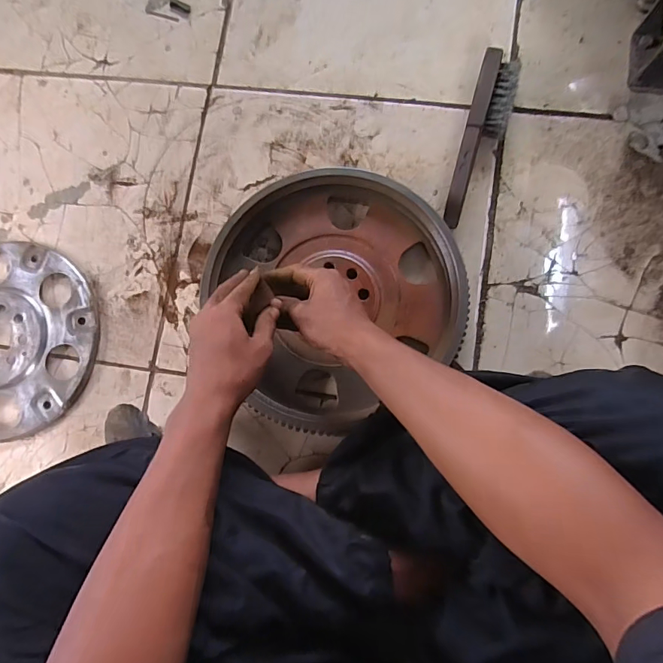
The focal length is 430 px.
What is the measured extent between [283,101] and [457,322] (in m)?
0.39

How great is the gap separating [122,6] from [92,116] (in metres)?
0.17

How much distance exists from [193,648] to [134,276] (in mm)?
439

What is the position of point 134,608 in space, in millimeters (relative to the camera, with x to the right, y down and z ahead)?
(-130, 183, 287)

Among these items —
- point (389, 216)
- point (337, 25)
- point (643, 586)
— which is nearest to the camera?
point (643, 586)

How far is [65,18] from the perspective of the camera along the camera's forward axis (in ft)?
2.10

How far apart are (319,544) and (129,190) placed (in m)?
0.52

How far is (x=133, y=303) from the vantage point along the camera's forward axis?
583mm

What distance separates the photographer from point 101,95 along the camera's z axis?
0.62 metres

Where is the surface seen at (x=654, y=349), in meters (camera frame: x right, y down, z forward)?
(0.384, 0.022, 0.515)

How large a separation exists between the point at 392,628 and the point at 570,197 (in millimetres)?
533

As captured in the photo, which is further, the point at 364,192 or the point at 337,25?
the point at 337,25

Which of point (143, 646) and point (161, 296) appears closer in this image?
point (143, 646)

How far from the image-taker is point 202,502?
13.49 inches

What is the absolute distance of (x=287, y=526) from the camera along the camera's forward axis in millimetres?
396

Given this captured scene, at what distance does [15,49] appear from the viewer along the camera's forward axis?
2.128 feet

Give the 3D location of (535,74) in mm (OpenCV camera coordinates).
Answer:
(265, -334, 564)

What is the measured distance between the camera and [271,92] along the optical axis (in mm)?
603

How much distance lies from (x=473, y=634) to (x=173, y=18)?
81.6 cm

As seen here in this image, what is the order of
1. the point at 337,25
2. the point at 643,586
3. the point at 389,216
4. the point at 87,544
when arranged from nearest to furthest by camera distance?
the point at 643,586, the point at 87,544, the point at 389,216, the point at 337,25

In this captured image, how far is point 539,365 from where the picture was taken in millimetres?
524

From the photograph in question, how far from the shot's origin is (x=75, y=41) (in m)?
0.64

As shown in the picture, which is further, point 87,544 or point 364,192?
point 364,192
